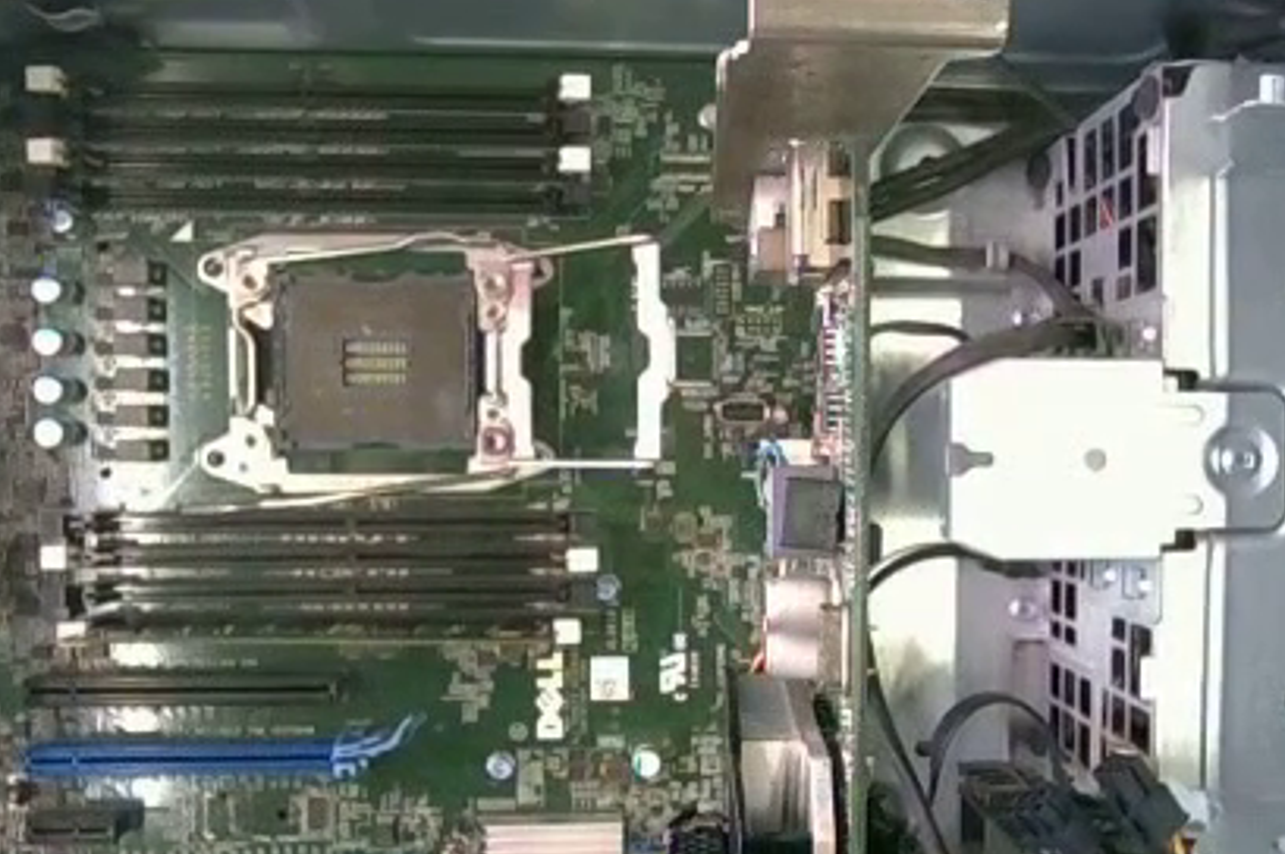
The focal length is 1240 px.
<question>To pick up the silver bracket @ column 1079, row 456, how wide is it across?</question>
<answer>Maybe 4.8 centimetres.</answer>
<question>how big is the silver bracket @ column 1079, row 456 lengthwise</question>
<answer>close to 8.3 centimetres</answer>
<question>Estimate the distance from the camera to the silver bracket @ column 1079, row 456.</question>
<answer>The depth is 30.0 centimetres.</answer>
